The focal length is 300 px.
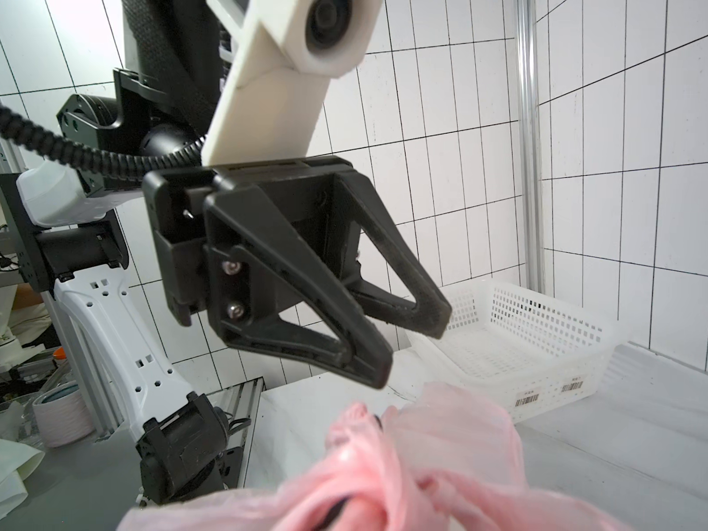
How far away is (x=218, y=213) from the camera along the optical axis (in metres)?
0.102

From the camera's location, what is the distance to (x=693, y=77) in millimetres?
428

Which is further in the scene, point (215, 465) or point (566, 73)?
point (566, 73)

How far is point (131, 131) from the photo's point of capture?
0.639ft

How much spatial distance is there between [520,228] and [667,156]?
313 millimetres

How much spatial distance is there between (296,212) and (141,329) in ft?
1.066

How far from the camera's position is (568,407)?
433 millimetres

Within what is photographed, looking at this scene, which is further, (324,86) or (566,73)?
(566,73)

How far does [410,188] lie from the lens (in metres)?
0.682

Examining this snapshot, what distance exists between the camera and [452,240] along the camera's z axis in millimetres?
730

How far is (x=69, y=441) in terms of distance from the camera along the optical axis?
556 mm

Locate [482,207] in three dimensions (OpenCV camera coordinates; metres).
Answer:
(0.319, -0.135, 0.733)

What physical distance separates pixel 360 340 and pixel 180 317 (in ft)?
0.277

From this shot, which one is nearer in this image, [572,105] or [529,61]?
[572,105]

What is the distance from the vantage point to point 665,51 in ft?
1.486

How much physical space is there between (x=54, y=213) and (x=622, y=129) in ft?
2.737

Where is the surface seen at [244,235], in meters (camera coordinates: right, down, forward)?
(-0.037, -0.010, 0.102)

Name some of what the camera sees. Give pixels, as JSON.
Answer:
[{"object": "bag", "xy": [443, 437]}]
